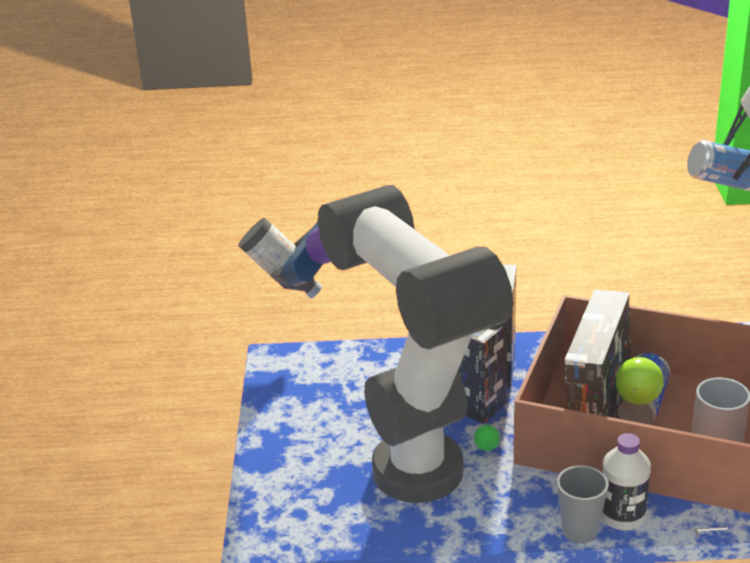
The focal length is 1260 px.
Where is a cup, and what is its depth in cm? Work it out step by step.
Position in the image: (581, 502)
Endpoints: (582, 465), (582, 542)
Span in the image = 542 - 465 = 77 px
Actual span ≈ 10.7 cm
Depth = focal length · actual span / span in the image = 1260 · 10.7 / 77 = 175.1 cm
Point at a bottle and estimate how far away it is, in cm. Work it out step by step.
Position in the image: (626, 484)
Endpoints: (608, 480), (648, 483)
Span in the image = √((648 - 608)² + (483 - 480)²) = 40 px
Actual span ≈ 5.6 cm
Depth = focal length · actual span / span in the image = 1260 · 5.6 / 40 = 176.4 cm
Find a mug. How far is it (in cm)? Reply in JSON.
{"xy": [721, 409], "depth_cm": 184.1}
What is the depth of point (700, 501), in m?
1.83
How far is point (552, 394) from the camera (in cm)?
205.8
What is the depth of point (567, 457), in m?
1.88
